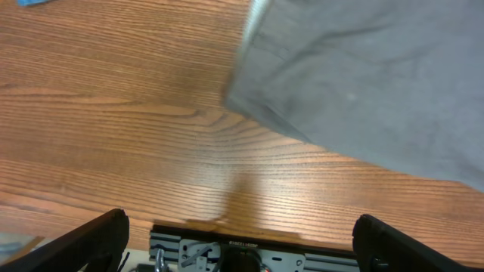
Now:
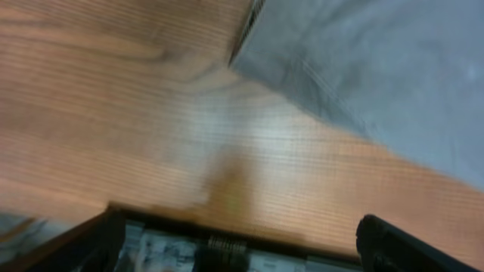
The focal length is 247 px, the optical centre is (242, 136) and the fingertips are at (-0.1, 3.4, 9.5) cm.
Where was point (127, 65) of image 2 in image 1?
[175, 120]
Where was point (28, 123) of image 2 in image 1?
[109, 164]
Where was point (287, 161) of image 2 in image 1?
[282, 172]
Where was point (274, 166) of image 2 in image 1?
[272, 177]
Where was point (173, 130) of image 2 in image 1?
[201, 157]
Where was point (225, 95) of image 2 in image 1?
[233, 131]
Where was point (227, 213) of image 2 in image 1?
[240, 220]
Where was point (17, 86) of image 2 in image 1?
[110, 140]
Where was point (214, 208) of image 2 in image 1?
[231, 216]
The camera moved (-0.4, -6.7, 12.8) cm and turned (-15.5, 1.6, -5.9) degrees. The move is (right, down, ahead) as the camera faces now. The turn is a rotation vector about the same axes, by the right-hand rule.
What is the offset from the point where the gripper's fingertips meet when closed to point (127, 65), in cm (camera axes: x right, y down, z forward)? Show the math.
In image 1: (175, 120)
Lens distortion: small
Corrected for the turn = (175, 120) rotated by (15.5, -1.6, 5.9) degrees = (169, 42)
Parallax in x = 169 − 127 = 42 px
Pixels from centre = 169 − 242 = -73 px
Depth = (focal length × move right − pixels from centre × move ahead) / parallax = (247 × (-0.4) − (-73) × 12.8) / 42 = (-98.8 − (-934.4)) / 42 = 835.6 / 42 = 19.9 cm
Right of the camera ≈ -9.4 cm
Down from the camera ≈ -5.8 cm
From the fingertips = (right, down, depth) − fingertips = (-9.4, -5.8, 19.9) − (-0.1, 3.4, 9.5) = (-9.3, -9.2, 10.4) cm
Between the fingers? no
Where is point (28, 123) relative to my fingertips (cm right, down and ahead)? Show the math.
In image 1: (109, 164)
Lens distortion: small
Corrected for the turn = (109, 164) rotated by (15.5, -1.6, 5.9) degrees = (99, 82)
Parallax in x = 99 − 28 = 71 px
Pixels from centre = 99 − 242 = -143 px
Depth = (focal length × move right − pixels from centre × move ahead) / parallax = (247 × (-0.4) − (-143) × 12.8) / 71 = (-98.8 − (-1830.4)) / 71 = 1731.6 / 71 = 24.4 cm
Right of the camera ≈ -21.5 cm
Down from the camera ≈ -1.3 cm
From the fingertips = (right, down, depth) − fingertips = (-21.5, -1.3, 24.4) − (-0.1, 3.4, 9.5) = (-21.4, -4.7, 14.9) cm
Between the fingers? no
